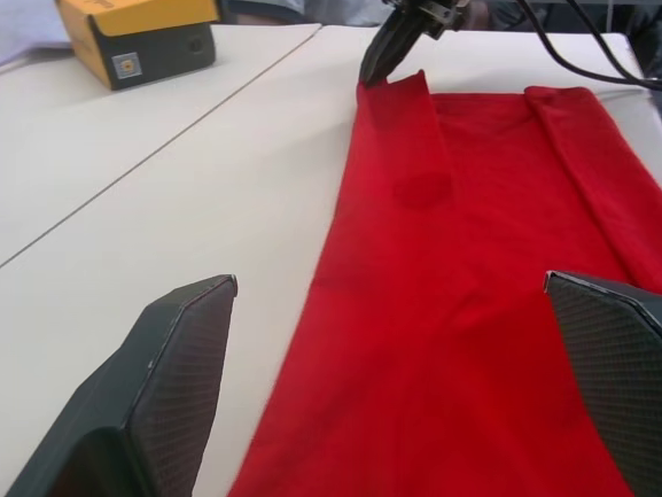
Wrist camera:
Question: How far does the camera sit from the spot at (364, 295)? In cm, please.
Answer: Looks like 22.6 cm.

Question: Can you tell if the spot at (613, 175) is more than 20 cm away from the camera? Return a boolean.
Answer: True

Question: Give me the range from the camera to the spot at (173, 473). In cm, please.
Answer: That's 6.5 cm.

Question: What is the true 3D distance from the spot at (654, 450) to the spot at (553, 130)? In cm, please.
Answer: They're about 32.8 cm apart.

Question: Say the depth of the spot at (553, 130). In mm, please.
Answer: I'd say 343 mm.

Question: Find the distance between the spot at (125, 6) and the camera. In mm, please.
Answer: Approximately 443 mm.

